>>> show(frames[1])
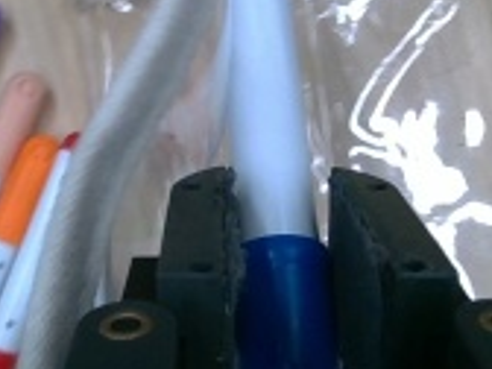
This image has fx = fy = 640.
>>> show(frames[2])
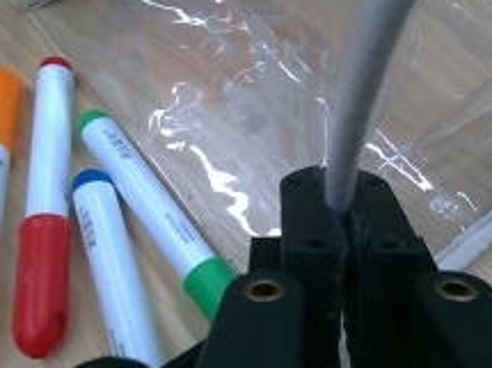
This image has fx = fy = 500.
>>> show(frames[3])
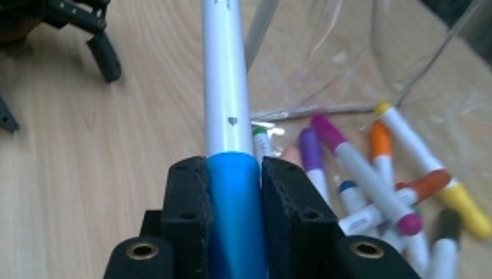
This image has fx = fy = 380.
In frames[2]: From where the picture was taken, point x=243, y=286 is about 0.072 m away.
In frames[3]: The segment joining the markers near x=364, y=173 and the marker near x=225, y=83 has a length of 0.197 m.
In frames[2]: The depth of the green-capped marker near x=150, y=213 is 0.188 m.
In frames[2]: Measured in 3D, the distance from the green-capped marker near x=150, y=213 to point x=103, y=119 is 0.053 m.
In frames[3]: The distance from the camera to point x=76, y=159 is 0.275 m.
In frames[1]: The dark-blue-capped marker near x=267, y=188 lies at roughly 0.103 m from the camera.
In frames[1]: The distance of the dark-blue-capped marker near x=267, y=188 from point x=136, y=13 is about 0.213 m.
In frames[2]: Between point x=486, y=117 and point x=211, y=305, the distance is 0.169 m.
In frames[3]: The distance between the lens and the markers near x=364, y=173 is 0.296 m.
